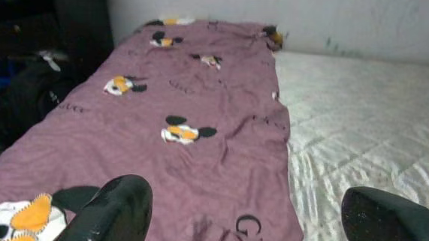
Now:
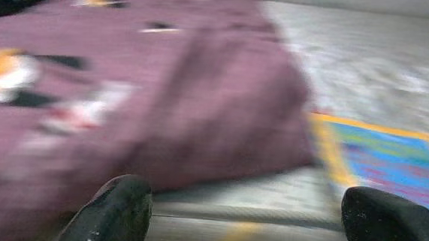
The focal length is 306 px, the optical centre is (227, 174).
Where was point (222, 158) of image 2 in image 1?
out of view
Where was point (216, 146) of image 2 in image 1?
out of view
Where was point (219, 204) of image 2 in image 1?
out of view
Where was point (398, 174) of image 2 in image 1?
out of view
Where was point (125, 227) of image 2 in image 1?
on the gripper
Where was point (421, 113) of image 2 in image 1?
out of view
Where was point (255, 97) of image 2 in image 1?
out of view
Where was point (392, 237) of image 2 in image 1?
on the gripper
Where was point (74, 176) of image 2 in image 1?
out of view
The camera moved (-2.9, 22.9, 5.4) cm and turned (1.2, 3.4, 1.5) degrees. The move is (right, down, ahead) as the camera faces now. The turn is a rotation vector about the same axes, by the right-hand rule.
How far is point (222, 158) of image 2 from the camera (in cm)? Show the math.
Same point in image 1: out of view, so can't triangulate
Estimated depth ≈ 26.7 cm
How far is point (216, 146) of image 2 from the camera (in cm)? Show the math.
Same point in image 1: out of view, so can't triangulate
Estimated depth ≈ 26.1 cm
